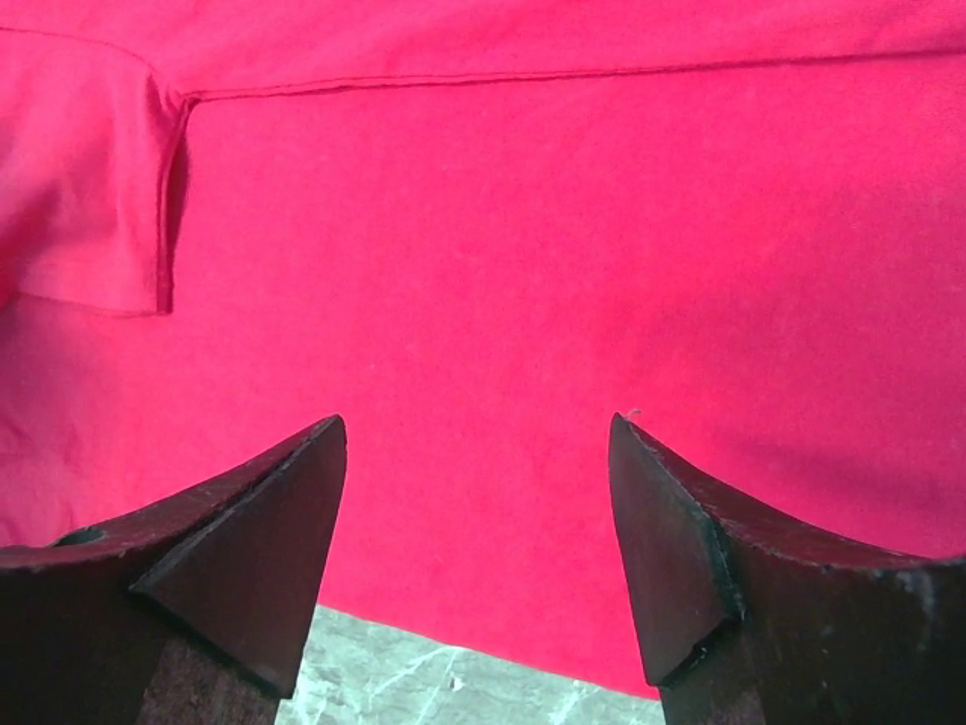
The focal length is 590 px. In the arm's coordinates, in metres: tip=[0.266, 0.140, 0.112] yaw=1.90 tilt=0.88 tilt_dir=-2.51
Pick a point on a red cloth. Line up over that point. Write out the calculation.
Red cloth: pixel (595, 210)
Spot straight below the gripper: (569, 393)
Gap right in the image: about 0.011 m
Gap up in the image: about 0.075 m
Image right, in the arm's axes = (cos(yaw), sin(yaw)) = (cos(1.90), sin(1.90)) = (-0.323, 0.946)
Image up, in the arm's axes = (-sin(yaw), cos(yaw)) = (-0.946, -0.323)
Move = gap right * image right + gap up * image up = 0.011 * (-0.323, 0.946) + 0.075 * (-0.946, -0.323) = (-0.075, -0.014) m
New position = tip + move = (0.266, 0.140) + (-0.075, -0.014) = (0.191, 0.126) m
Distance to move = sqrt((-0.075)^2 + (-0.014)^2) = 0.076 m
Lined up to begin with (within 0.02 m)? 0.076 >= 0.02, so no
